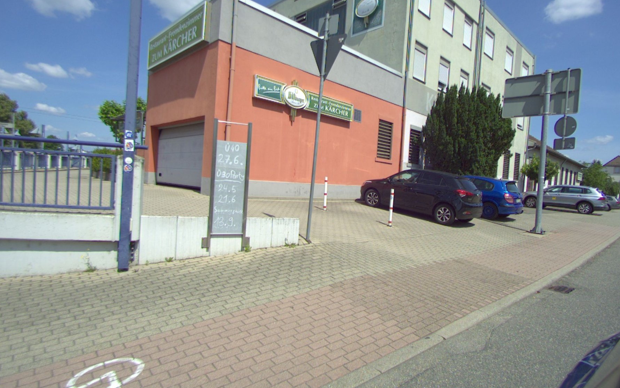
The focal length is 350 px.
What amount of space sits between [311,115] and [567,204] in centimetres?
1912

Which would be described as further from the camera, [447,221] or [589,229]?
[589,229]

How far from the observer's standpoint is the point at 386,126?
47.0ft

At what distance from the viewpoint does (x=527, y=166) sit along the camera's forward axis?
26494 millimetres

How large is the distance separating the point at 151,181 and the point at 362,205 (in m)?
7.85

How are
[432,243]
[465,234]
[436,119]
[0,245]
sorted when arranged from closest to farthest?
[0,245] → [432,243] → [465,234] → [436,119]

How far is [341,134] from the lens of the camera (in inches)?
490

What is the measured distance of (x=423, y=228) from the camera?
352 inches

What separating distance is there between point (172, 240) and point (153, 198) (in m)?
3.74

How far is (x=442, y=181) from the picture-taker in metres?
10.3

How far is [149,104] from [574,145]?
46.0ft

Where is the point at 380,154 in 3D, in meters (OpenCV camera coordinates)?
(2.90, -1.56, 14.14)

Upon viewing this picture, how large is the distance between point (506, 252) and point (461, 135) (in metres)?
8.41

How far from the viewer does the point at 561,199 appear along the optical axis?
21.5m

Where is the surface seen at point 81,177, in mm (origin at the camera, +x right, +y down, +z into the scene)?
(-3185, -215, 4832)

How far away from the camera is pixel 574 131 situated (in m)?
9.99

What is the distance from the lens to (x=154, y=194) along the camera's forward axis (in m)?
9.17

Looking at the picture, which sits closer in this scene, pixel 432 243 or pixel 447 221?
pixel 432 243

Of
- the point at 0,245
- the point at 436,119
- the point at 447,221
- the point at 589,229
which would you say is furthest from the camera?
the point at 436,119

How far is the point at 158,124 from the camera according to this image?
1229cm

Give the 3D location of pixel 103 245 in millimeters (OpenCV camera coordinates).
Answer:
(-2901, 699, 4888)

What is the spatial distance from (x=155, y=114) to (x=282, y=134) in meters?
5.01

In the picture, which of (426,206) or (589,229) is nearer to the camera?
(426,206)
